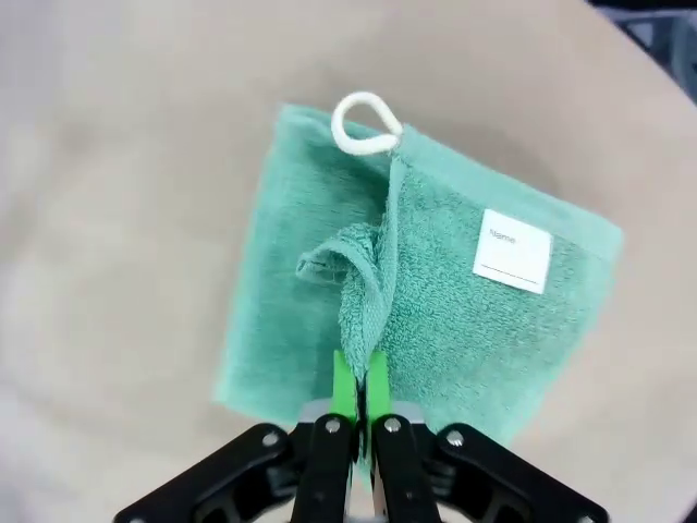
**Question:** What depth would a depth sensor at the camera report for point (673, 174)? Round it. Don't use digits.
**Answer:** Twenty-two centimetres.

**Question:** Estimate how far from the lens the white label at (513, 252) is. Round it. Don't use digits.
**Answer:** Fifteen centimetres.

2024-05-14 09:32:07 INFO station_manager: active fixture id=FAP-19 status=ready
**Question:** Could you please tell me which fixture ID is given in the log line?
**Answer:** FAP-19

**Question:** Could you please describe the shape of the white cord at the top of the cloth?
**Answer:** The white cord forms a rounded loop.

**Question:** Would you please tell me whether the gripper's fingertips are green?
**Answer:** Yes, the gripper's fingertips are bright green.

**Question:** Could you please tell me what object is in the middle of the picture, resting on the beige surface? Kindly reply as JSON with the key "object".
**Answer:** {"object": "towel"}

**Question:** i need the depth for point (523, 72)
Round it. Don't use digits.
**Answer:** Nineteen centimetres.

